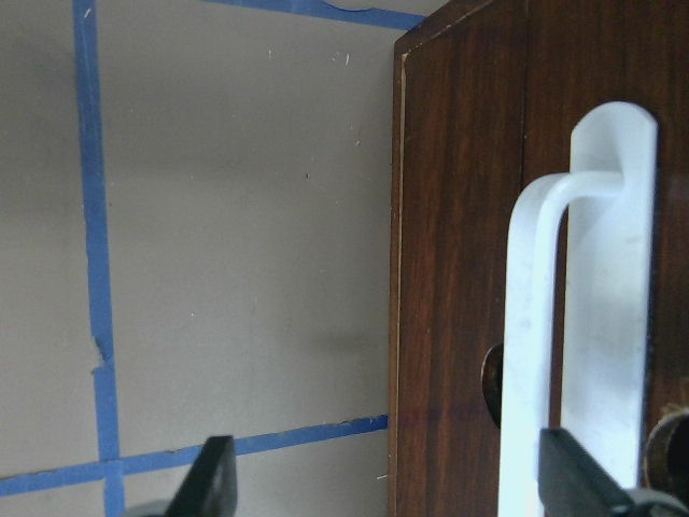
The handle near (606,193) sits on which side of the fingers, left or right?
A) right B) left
A
